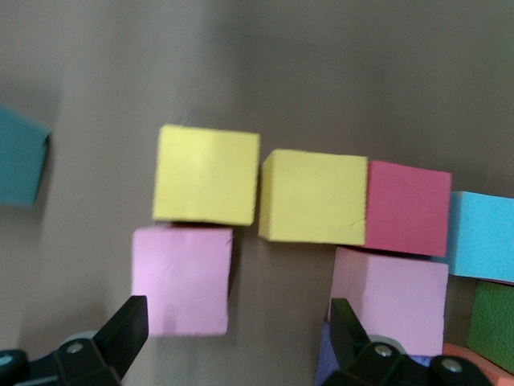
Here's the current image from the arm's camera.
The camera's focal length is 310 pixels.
Sweeping the gripper from the image's left edge toward its right edge, which object does it meet first, the orange block @ (493, 373) or the pink block @ (181, 264)?
1: the orange block
2: the pink block
2
If a sheet were pulled sideways across the picture so it covered the orange block @ (493, 373) before the pink block @ (181, 264), which side would it come from, right or left?
1: left
2: right
2
Sweeping your gaze up the frame from its lower edge, which would you notice first, the pink block @ (181, 264) or the orange block @ (493, 373)?
1: the orange block
2: the pink block
1
